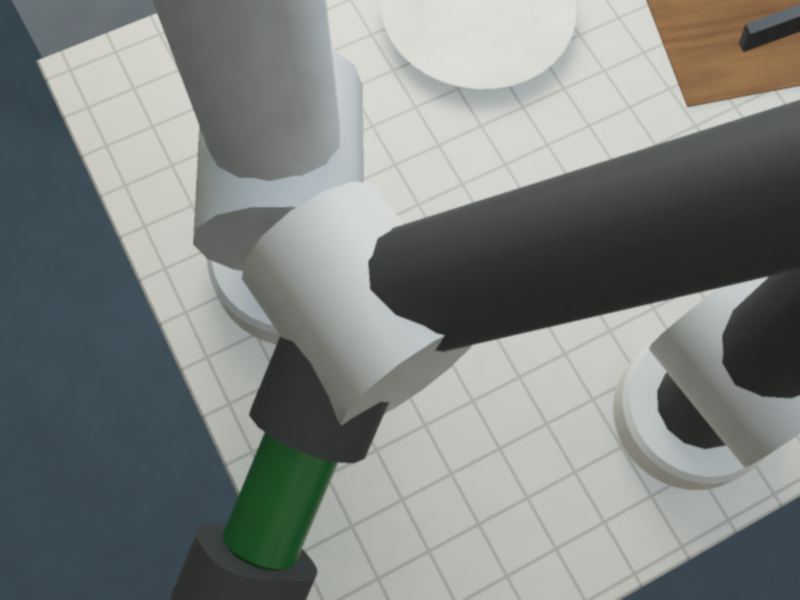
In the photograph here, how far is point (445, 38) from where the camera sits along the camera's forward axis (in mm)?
790

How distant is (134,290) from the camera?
1.354 m

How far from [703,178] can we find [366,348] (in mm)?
159

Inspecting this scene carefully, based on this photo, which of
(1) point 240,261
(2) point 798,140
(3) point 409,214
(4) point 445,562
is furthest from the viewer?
(3) point 409,214

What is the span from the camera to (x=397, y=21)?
0.783 m

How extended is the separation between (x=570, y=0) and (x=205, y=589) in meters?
0.557

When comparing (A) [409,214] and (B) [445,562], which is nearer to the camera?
(B) [445,562]

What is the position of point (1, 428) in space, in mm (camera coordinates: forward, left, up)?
(1280, 528, -170)

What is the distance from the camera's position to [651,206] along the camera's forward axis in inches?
14.49

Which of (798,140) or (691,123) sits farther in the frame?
(691,123)

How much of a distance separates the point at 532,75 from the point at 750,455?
35.8 cm

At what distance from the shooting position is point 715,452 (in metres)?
0.644

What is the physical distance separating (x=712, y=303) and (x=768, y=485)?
7.82 inches

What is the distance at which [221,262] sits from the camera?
0.573m

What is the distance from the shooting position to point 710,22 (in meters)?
0.806

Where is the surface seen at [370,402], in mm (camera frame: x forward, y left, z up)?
(449, 14, -48)

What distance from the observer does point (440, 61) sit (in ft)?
2.538

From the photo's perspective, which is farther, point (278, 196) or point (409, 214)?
point (409, 214)

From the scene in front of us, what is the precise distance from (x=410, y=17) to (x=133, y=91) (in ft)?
0.758

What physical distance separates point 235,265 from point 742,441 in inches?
12.24

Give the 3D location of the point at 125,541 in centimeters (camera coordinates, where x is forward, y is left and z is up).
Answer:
(123.4, 35.1, -30.9)

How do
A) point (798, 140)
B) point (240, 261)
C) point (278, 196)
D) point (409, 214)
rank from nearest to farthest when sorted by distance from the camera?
point (798, 140) → point (278, 196) → point (240, 261) → point (409, 214)

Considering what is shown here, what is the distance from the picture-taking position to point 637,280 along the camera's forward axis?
0.380 meters
